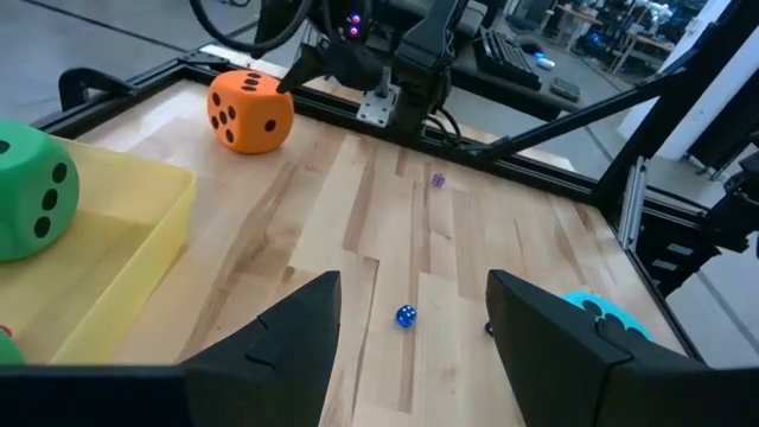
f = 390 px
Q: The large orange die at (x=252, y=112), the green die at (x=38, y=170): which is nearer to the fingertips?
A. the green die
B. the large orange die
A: A. the green die
